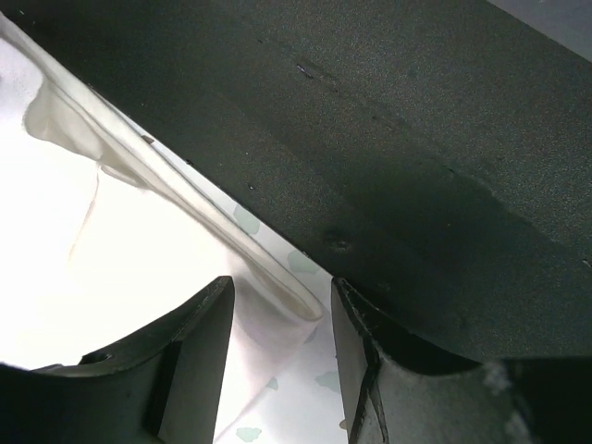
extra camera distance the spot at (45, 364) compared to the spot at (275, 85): 7.1 centimeters.
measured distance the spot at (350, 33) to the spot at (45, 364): 24.3 centimeters.
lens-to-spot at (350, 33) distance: 13.0 centimeters.
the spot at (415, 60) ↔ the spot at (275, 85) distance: 5.3 centimeters.
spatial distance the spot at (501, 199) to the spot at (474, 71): 4.4 centimeters.
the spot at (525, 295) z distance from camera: 12.8 centimeters.
